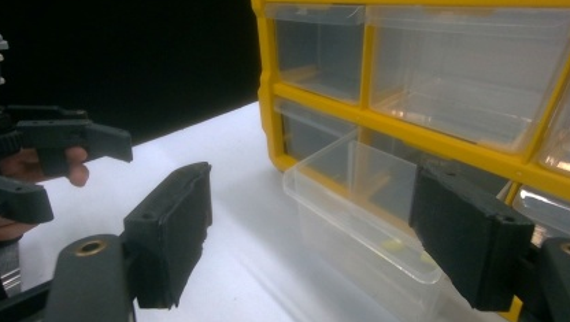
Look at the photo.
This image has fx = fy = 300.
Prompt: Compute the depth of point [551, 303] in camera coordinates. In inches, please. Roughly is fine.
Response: 2 inches.

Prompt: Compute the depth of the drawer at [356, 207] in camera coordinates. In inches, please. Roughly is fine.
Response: 7 inches.

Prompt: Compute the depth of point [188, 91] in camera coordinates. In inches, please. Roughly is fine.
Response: 21 inches.

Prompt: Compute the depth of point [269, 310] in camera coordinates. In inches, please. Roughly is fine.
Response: 9 inches.

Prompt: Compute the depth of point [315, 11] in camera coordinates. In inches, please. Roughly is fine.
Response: 10 inches.

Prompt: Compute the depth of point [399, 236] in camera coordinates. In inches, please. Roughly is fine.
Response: 6 inches.

